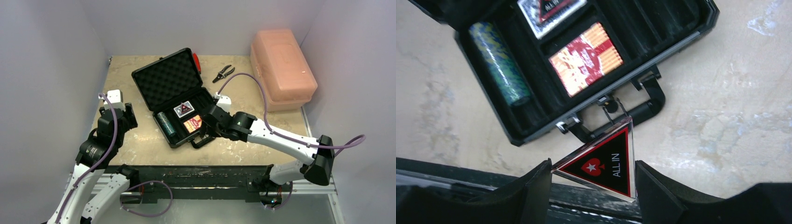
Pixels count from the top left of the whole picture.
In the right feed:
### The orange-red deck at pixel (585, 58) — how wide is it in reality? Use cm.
9 centimeters

